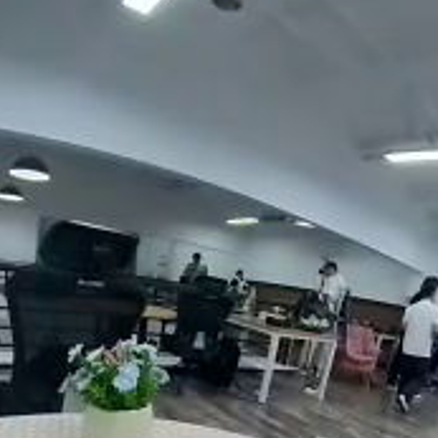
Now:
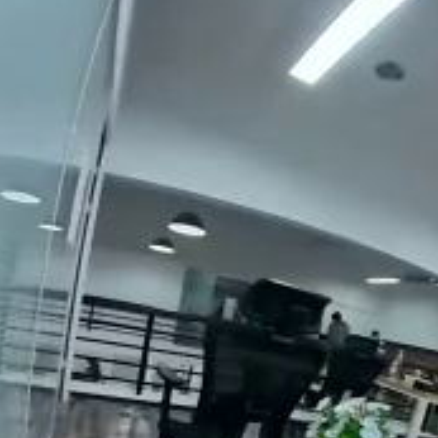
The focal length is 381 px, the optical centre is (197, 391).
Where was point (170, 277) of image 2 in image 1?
[24, 227]
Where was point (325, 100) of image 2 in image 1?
[161, 32]
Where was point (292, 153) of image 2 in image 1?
[134, 89]
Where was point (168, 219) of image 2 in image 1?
[8, 164]
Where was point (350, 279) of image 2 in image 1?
[209, 221]
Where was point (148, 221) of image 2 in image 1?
out of view
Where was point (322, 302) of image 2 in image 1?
[140, 243]
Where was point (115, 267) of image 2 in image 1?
out of view
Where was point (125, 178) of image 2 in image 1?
out of view
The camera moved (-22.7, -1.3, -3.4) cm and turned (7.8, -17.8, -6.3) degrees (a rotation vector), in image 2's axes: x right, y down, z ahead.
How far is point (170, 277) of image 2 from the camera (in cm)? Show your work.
In image 1: (24, 227)
Lens distortion: too large to triangulate
Estimated depth ≈ 450.3 cm
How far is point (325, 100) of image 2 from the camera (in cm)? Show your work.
In image 1: (161, 32)
Lens distortion: too large to triangulate
Estimated depth ≈ 303.7 cm
